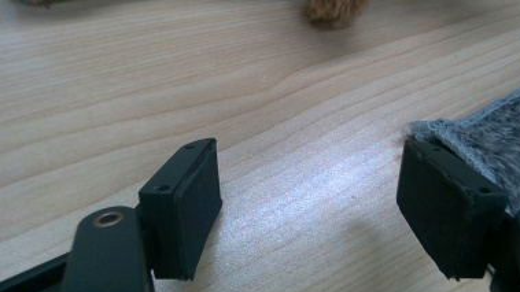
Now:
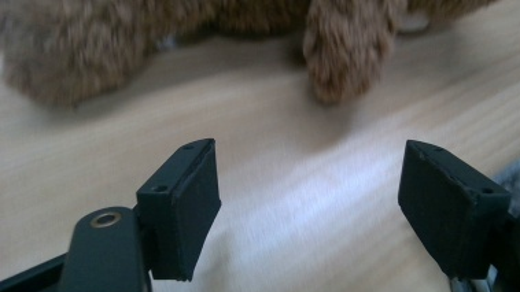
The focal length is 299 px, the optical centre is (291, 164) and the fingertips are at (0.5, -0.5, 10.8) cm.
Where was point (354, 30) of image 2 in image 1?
out of view
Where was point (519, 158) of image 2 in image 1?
out of view
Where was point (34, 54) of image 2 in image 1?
out of view
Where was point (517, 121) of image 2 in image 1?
out of view
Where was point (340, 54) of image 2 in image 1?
out of view
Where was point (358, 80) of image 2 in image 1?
[350, 2]
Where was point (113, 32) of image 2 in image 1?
out of view
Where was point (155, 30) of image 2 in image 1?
out of view
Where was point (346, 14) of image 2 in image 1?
out of view
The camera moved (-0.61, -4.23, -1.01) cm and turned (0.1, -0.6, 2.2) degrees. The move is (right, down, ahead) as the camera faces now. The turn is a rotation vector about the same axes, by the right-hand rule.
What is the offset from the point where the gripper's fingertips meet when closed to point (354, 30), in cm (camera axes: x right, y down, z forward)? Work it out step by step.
In image 1: out of view, so can't triangulate
Depth by eye ≈ 15.3 cm
Right of the camera = (x − centre x) × depth ÷ focal length = (354 − 291) × 15.3 ÷ 299 = 3.2 cm
Down from the camera = (y − centre y) × depth ÷ focal length = (30 − 164) × 15.3 ÷ 299 = -6.9 cm
Offset = (right, down, depth) − fingertips = (3.2, -6.9, 15.3) − (0.5, -0.5, 10.8) = (2.7, -6.4, 4.5) cm
Between the fingers? no
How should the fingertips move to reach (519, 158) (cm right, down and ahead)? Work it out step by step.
In image 1: out of view, so can't triangulate
Depth by eye ≈ 17.9 cm
Right of the camera ≈ 13.8 cm
Down from the camera ≈ -0.4 cm
Offset = (right, down, depth) − fingertips = (13.8, -0.4, 17.9) − (0.5, -0.5, 10.8) = (13.3, 0.1, 7.1) cm
Between the fingers? no
